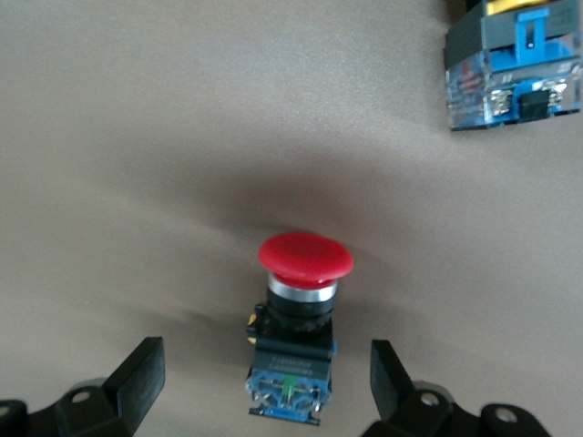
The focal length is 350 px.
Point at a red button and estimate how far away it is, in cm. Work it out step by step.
Position in the image: (304, 259)
Opposite edges: (260, 260), (352, 260)
Span in the image = 352 - 260 = 92 px
Physical span: about 3.7 cm
Depth = focal length * physical span / span in the image = 350 * 3.7 / 92 = 14.1 cm
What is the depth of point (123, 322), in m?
0.181
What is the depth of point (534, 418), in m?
0.096
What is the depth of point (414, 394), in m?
0.107
